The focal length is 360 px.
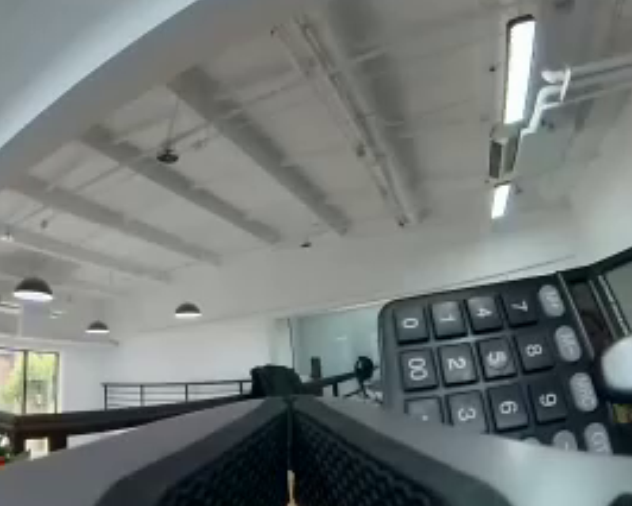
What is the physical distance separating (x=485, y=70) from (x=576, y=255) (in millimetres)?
3883

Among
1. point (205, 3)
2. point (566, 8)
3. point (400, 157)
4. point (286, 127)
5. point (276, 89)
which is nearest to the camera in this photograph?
point (205, 3)

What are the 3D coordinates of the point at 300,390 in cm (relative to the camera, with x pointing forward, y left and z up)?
(208.3, 8.6, -82.6)

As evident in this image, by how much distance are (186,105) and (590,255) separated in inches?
230.11

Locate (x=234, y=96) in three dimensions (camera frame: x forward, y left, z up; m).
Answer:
(3.099, 0.757, 1.467)

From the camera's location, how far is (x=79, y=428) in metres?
1.00

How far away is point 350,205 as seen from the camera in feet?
18.67

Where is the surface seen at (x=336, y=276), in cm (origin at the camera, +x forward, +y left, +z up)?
(656.0, -37.1, -43.7)

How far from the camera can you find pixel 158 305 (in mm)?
7215

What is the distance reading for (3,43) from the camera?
1967 millimetres

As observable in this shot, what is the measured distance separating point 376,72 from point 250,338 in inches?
213.17

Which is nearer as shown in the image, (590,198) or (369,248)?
(590,198)

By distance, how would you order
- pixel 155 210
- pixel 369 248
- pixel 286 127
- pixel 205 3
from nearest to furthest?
pixel 205 3 < pixel 286 127 < pixel 155 210 < pixel 369 248

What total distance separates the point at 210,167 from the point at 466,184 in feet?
11.93

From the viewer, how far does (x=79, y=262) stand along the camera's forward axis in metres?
5.66

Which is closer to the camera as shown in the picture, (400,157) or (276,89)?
(276,89)

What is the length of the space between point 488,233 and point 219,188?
14.374 feet

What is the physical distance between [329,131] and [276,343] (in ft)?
14.37

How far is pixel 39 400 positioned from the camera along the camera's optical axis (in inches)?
226.80

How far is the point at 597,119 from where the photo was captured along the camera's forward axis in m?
3.31

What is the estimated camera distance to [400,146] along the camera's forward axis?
12.862 ft

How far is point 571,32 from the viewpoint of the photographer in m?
2.14

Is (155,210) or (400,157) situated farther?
(155,210)
